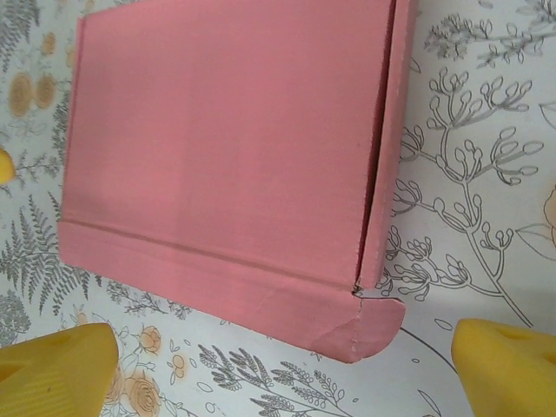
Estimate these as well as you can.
Input: What distance separates the surface at (x=129, y=371) from the camera, in cm? Format: JSON
Output: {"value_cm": 22}
Input: What distance separates the surface at (x=507, y=237) from the camera, in cm? Format: JSON
Output: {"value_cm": 13}
Input: What distance separates the surface at (x=288, y=89) from the camera, in cm? Format: JSON
Output: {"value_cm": 14}
